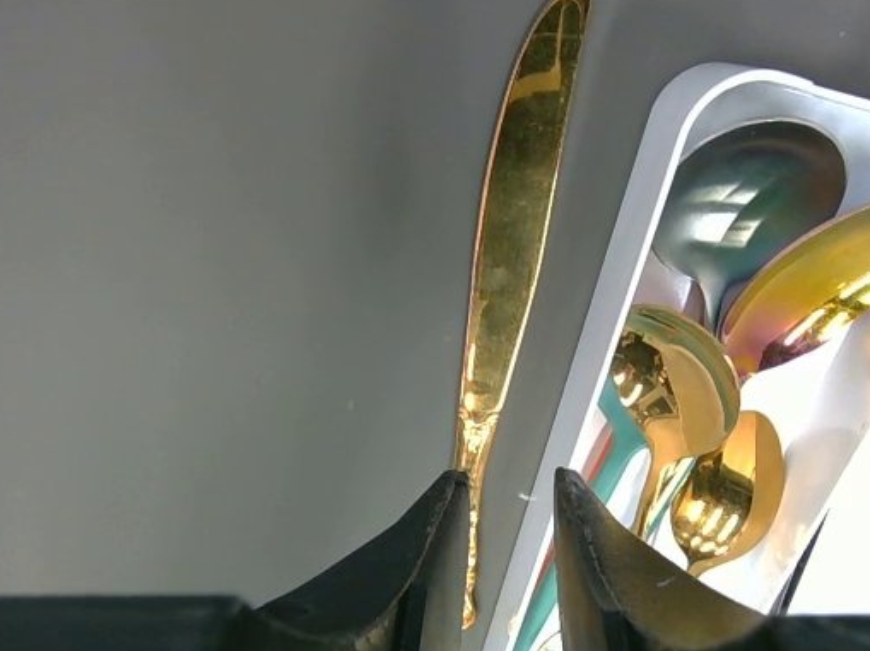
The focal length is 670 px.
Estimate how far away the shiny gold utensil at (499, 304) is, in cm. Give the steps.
True span ≈ 1.7 cm
Edge pixels: (471, 299), (528, 309)
Span in pixels = √((528 − 471)² + (309 − 299)²) = 58 px
Distance from the camera = focal length × true span ÷ span in pixels = 670 × 1.7 ÷ 58 = 19.6 cm
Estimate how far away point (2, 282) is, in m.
0.200
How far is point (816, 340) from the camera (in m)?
0.187
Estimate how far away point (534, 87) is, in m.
0.172
